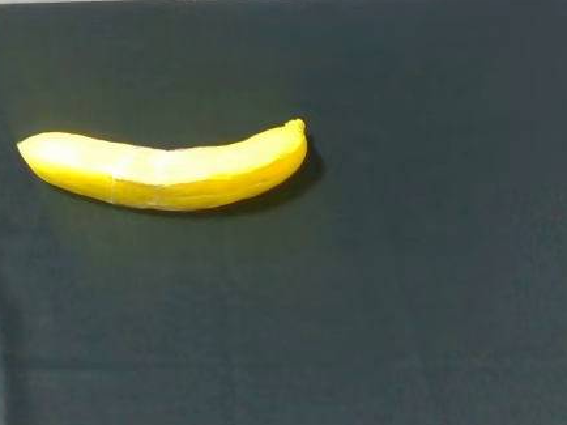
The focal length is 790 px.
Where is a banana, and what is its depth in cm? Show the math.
Position in the image: (208, 177)
Edge pixels: (38, 175), (302, 161)
Apparent size = √((302 - 38)² + (175 - 161)²) = 264 px
Actual size ≈ 16.9 cm
Depth = focal length · actual size / apparent size = 790 · 16.9 / 264 = 50.6 cm
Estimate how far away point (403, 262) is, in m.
0.473
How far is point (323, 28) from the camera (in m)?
0.642
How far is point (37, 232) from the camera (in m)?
0.497
